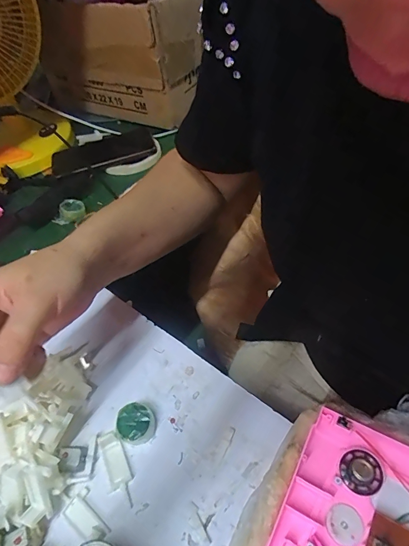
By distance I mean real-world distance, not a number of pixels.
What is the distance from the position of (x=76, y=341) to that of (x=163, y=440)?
5.73 inches

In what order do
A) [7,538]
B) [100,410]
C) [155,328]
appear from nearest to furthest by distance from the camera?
[7,538], [100,410], [155,328]

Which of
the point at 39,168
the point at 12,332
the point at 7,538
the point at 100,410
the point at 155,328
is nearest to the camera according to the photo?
the point at 12,332

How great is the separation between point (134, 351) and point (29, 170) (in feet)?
1.29

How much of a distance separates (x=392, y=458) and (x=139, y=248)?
260 millimetres

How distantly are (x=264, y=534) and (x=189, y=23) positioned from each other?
642 mm

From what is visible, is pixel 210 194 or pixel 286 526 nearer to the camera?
pixel 286 526

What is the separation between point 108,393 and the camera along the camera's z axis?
14.09 inches

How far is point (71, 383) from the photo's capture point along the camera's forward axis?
366 mm

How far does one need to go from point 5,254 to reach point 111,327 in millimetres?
205

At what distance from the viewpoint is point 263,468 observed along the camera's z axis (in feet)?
0.98

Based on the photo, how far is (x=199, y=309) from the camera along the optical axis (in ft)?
3.34

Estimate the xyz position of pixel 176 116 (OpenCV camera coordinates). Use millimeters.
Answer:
(-47, -263, 621)

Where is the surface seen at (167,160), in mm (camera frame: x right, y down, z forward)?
(-40, -123, 404)

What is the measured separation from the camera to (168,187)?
0.38 meters

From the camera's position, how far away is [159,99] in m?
0.60

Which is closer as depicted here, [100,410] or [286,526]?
[286,526]

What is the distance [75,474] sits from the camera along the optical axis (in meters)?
0.31

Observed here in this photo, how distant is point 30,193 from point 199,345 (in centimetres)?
73.8

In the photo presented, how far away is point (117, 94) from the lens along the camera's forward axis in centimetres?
63.8

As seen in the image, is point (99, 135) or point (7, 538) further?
point (99, 135)

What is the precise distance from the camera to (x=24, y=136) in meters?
0.66

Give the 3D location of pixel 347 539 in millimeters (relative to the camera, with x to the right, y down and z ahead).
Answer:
(93, 174, 241)
